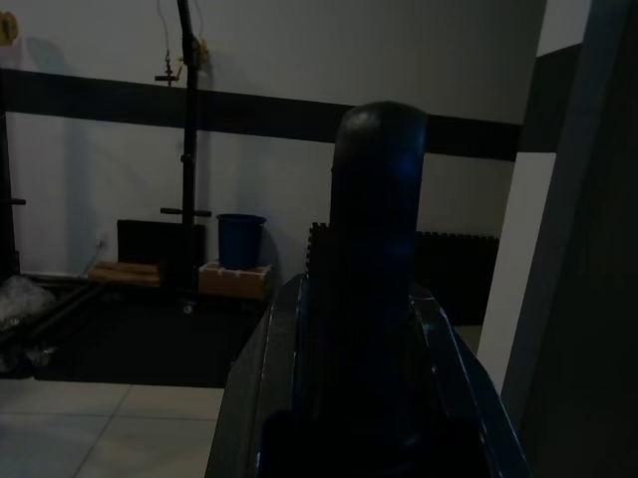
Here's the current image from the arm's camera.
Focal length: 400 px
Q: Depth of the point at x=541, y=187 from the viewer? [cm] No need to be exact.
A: Approximately 80 cm
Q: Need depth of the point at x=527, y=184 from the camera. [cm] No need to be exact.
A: Approximately 84 cm
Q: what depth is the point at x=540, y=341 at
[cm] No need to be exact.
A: Approximately 87 cm
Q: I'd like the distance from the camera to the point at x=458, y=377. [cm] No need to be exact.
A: Approximately 7 cm
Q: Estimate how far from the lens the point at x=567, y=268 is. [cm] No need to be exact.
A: Approximately 81 cm
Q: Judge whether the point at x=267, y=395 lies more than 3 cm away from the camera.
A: Yes
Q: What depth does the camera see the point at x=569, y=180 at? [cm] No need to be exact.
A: Approximately 78 cm
